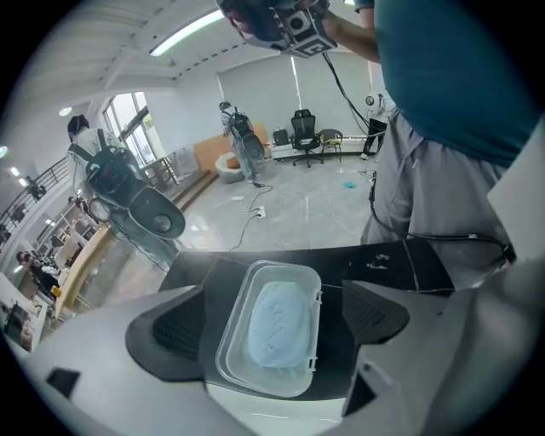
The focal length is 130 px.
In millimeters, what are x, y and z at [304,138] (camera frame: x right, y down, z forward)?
(655, -1766, 2488)

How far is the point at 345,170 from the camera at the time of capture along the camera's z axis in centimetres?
205.8

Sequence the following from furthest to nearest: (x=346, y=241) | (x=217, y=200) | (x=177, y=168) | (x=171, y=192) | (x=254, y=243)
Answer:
1. (x=177, y=168)
2. (x=171, y=192)
3. (x=217, y=200)
4. (x=254, y=243)
5. (x=346, y=241)

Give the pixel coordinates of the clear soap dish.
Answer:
(227, 341)

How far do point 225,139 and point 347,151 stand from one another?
117.92 inches

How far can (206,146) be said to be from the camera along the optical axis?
284.6cm

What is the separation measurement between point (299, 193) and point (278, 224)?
2.076 feet

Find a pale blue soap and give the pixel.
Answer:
(277, 324)

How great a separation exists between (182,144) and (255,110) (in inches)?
87.51

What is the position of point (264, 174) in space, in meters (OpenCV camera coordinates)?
(-0.204, -0.929, 2.547)

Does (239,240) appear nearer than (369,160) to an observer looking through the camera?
Yes

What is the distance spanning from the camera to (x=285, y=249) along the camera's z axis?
1.10m

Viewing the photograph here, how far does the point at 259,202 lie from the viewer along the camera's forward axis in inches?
69.25

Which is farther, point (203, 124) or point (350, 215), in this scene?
point (203, 124)

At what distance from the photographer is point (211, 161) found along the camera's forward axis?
309.9 cm

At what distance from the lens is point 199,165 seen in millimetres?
3197

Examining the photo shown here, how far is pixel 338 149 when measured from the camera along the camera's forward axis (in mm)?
2657

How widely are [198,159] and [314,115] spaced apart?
3197 mm

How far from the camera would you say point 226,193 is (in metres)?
2.19
